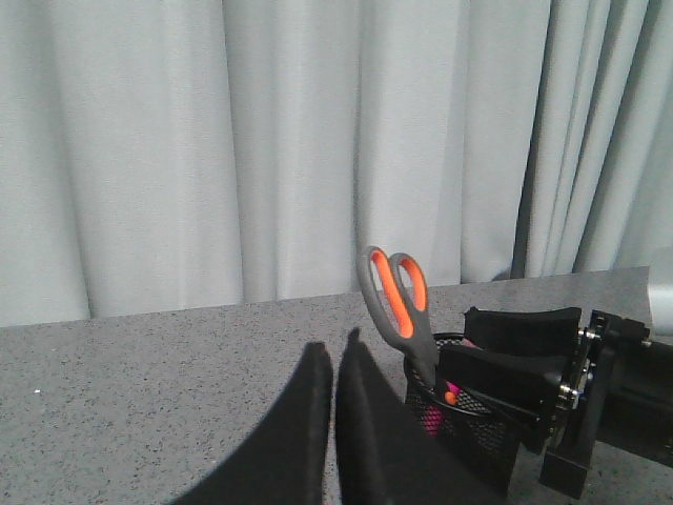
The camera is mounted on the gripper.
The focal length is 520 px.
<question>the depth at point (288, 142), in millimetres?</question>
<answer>529 mm</answer>
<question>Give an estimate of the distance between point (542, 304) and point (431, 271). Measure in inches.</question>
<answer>5.5 in</answer>
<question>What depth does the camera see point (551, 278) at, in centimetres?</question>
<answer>70.4 cm</answer>
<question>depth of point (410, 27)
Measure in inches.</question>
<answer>20.4 in</answer>
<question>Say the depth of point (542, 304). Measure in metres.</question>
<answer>0.640 m</answer>
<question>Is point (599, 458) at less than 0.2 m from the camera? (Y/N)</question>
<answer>N</answer>
